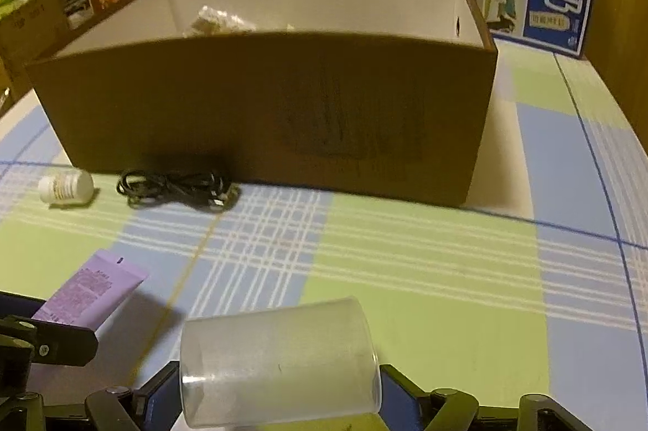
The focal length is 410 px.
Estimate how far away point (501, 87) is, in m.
0.360
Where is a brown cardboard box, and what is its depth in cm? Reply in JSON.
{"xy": [369, 98], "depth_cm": 21.8}
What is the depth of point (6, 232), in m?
0.311
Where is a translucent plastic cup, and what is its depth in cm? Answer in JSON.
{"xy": [304, 362], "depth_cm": 12.8}
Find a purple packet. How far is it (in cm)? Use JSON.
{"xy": [104, 280], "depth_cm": 20.1}
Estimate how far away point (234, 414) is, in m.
0.129
